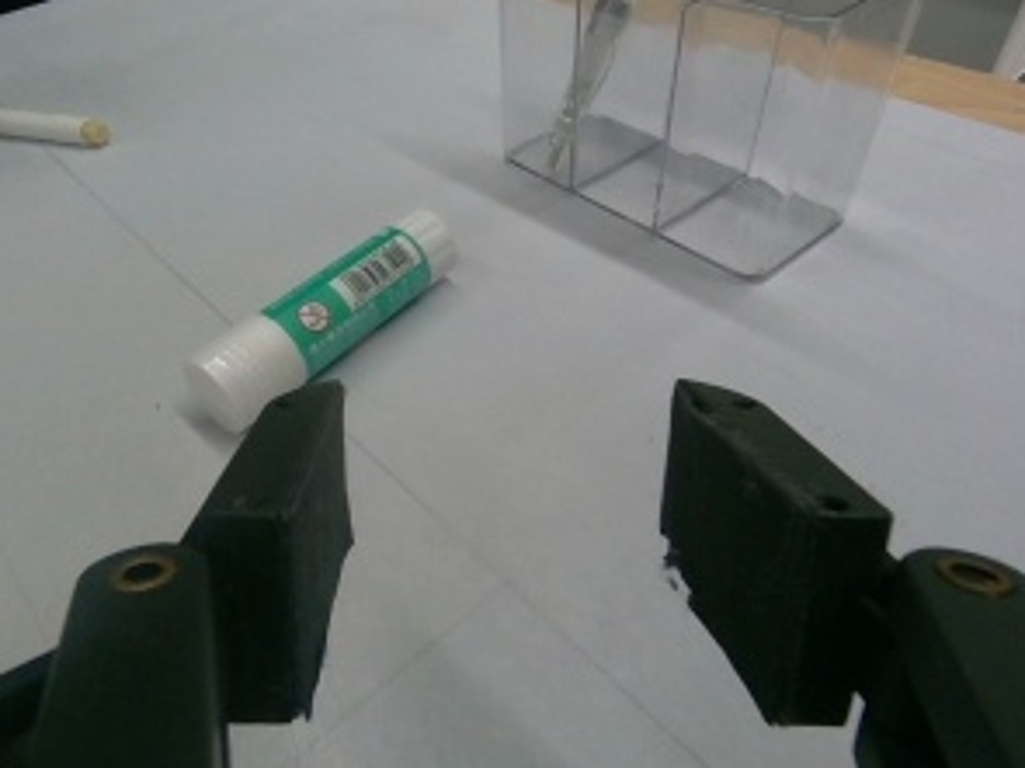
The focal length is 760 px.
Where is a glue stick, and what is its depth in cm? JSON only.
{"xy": [286, 342], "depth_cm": 21.7}
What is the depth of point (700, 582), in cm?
9.3
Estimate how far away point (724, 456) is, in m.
0.086
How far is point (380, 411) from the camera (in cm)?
22.5
